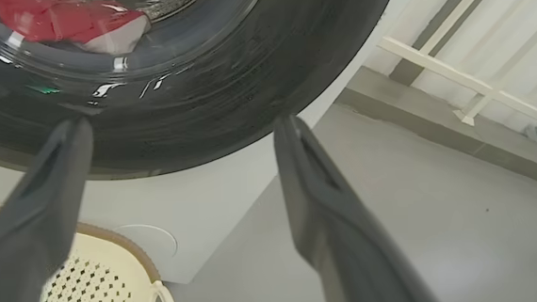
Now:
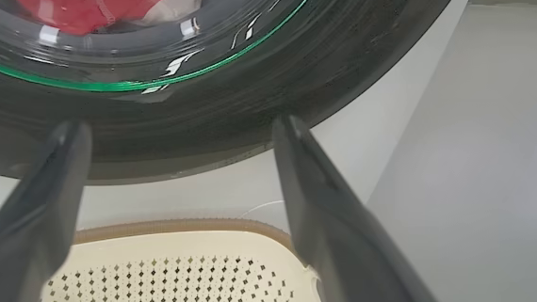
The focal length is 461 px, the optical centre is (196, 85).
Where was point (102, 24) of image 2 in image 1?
[50, 38]
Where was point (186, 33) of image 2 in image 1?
[116, 67]
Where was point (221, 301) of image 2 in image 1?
[71, 301]
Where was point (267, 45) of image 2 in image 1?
[174, 96]
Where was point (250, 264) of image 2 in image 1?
[106, 273]
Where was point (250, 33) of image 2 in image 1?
[162, 83]
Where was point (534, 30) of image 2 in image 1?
[400, 150]
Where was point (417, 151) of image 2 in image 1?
[275, 222]
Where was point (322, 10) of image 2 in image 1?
[221, 83]
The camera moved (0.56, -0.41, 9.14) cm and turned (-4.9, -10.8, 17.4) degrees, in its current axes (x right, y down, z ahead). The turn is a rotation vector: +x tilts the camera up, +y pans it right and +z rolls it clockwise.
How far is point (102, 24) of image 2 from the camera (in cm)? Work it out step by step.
In image 1: (50, 38)
Lens distortion: small
Without the rotation = (50, 38) rotated by (4.9, 10.8, -17.4) degrees = (126, 33)
Disparity in x = 126 - 102 = 24 px
Pixels from centre = 126 - 196 = -70 px
Depth = (focal length · move right - pixels from centre · move ahead) / disparity = (461 · 0.56 - (-70) · 9.14) / 24 = (258.16 - (-639.8)) / 24 = 897.96 / 24 = 37.4 cm
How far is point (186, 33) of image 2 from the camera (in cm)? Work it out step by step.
In image 1: (116, 67)
Lens distortion: small
Without the rotation = (116, 67) rotated by (4.9, 10.8, -17.4) degrees = (195, 40)
Disparity in x = 195 - 186 = 9 px, too small to triangulate
Depth by eye ≈ 37.0 cm
